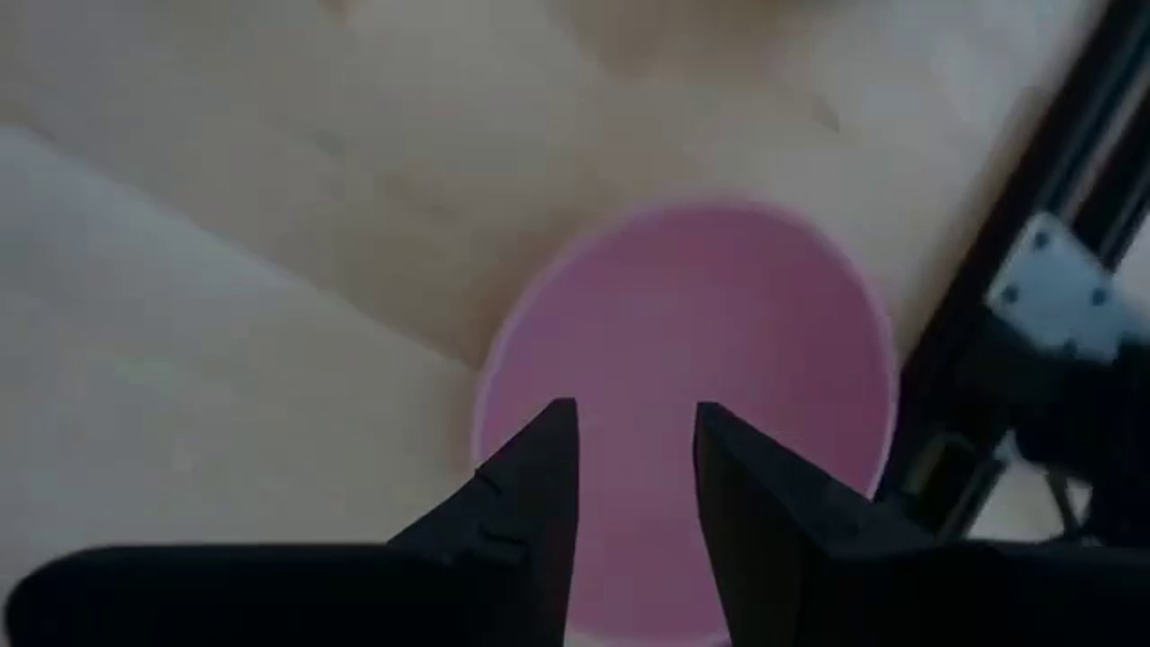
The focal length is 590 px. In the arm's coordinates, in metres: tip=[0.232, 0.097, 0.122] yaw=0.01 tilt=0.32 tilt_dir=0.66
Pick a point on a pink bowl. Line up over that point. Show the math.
Pink bowl: at (692, 342)
Going straight down, the gripper lands at: (520, 318)
Error right in the image ≈ 0.070 m
Error up in the image ≈ -0.011 m
Image right, in the arm's axes = (cos(yaw), sin(yaw)) = (cos(0.01), sin(0.01)) = (1.000, 0.010)
Image up, in the arm's axes = (-sin(yaw), cos(yaw)) = (-0.010, 1.000)
Move = error right × image right + error up × image up = 0.070 × (1.000, 0.010) + (-0.011) × (-0.010, 1.000) = (0.070, -0.010) m
New position = tip + move = (0.232, 0.097) + (0.070, -0.010) = (0.302, 0.087) m
Length of the move = √(0.070² + (-0.010)²) = 0.071 m
Lined up before the move (within 0.02 m)? 0.071 ≥ 0.02, so no
